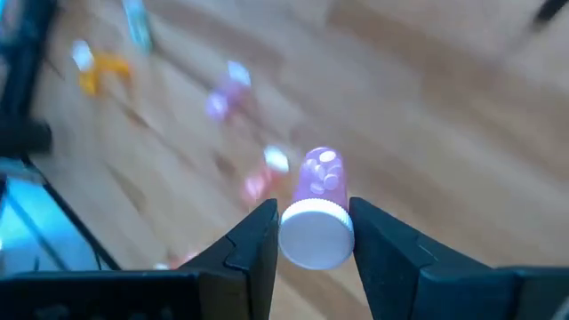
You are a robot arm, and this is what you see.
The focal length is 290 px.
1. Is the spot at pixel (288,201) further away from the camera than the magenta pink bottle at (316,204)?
Yes
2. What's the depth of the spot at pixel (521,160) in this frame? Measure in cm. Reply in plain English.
The spot at pixel (521,160) lies at roughly 23.7 cm from the camera.
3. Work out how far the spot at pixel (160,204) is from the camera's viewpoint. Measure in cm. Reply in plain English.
Seen from the camera, the spot at pixel (160,204) lies at a depth of 41.1 cm.
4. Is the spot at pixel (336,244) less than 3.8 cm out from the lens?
No
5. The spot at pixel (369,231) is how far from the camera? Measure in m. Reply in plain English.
The camera is separated from the spot at pixel (369,231) by 0.084 m.
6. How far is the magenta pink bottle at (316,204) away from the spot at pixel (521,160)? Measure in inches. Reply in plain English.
The magenta pink bottle at (316,204) and the spot at pixel (521,160) are 9.3 in apart.
